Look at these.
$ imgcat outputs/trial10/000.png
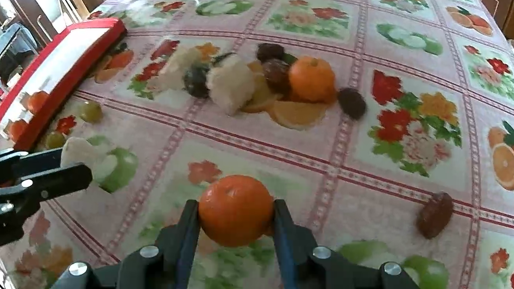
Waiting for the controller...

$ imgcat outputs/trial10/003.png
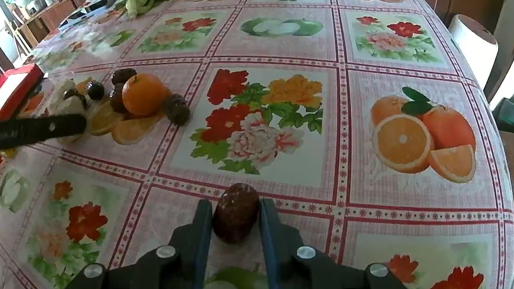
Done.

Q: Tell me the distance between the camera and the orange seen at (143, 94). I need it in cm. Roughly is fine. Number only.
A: 17
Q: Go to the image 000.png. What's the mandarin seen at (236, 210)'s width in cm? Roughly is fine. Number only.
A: 3
